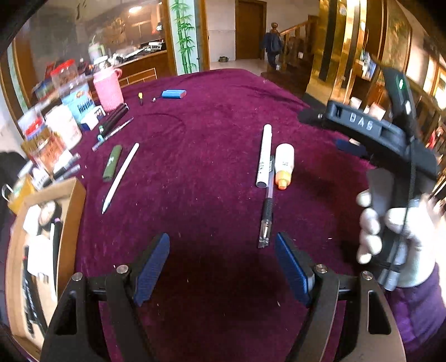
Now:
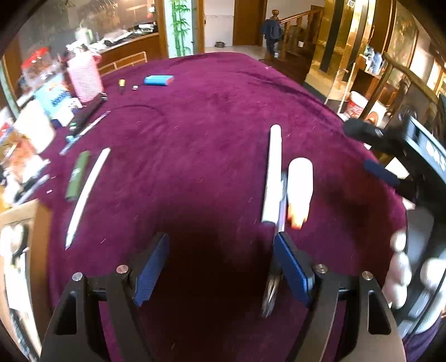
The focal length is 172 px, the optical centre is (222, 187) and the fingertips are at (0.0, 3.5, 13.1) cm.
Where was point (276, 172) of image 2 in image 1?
[266, 155]
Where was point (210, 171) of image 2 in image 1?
[217, 158]
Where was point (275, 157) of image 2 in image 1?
[266, 146]
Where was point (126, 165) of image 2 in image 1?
[154, 154]
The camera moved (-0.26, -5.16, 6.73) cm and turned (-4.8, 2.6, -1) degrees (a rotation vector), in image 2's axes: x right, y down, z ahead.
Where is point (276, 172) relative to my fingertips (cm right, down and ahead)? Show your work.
Match in image 1: (266, 155)
Lens distortion: small
Corrected for the turn = (266, 155) rotated by (4.8, -2.6, 1) degrees = (259, 141)
Parallax in y = 141 − 172 = -31 px
Pixels from centre = 141 − 187 = -46 px
Depth = (focal length × move down − pixels from centre × move ahead) ÷ parallax = (172 × (-5.16) − (-46) × 6.73) ÷ (-31) = (-887.52 − (-309.58)) ÷ (-31) = -577.94 ÷ (-31) = 18.6 cm
Right of the camera ≈ 6.1 cm
Down from the camera ≈ -1.6 cm
From the fingertips = (right, down, depth) − fingertips = (6.1, -1.6, 18.6) − (0.0, 3.5, 13.1) = (6.1, -5.1, 5.5) cm
Between the fingers? no
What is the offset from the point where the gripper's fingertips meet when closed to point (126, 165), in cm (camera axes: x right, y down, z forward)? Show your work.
Match in image 1: (154, 154)
Lens distortion: large, but it has little effect on this depth
Corrected for the turn = (154, 154) rotated by (4.8, -2.6, 1) degrees = (144, 137)
Parallax in y = 137 − 165 = -28 px
Pixels from centre = 137 − 187 = -50 px
Depth = (focal length × move down − pixels from centre × move ahead) ÷ parallax = (172 × (-5.16) − (-50) × 6.73) ÷ (-28) = (-887.52 − (-336.5)) ÷ (-28) = -551.02 ÷ (-28) = 19.7 cm
Right of the camera ≈ -12.5 cm
Down from the camera ≈ -2.8 cm
From the fingertips = (right, down, depth) − fingertips = (-12.5, -2.8, 19.7) − (0.0, 3.5, 13.1) = (-12.5, -6.3, 6.6) cm
Between the fingers? no
